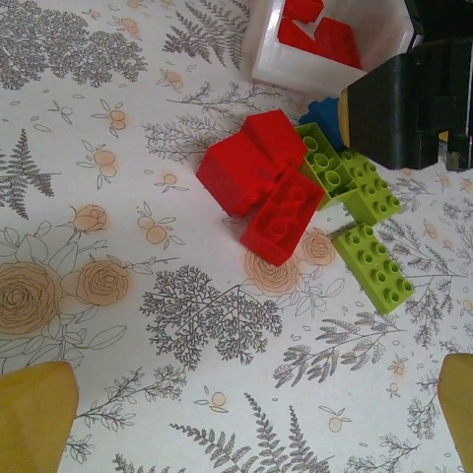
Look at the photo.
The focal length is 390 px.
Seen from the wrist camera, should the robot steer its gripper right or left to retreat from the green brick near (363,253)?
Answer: left
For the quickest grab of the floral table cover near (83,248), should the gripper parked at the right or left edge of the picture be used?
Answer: left
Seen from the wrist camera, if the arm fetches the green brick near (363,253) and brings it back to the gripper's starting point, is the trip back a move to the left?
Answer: yes
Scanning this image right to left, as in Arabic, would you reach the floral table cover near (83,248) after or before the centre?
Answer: after
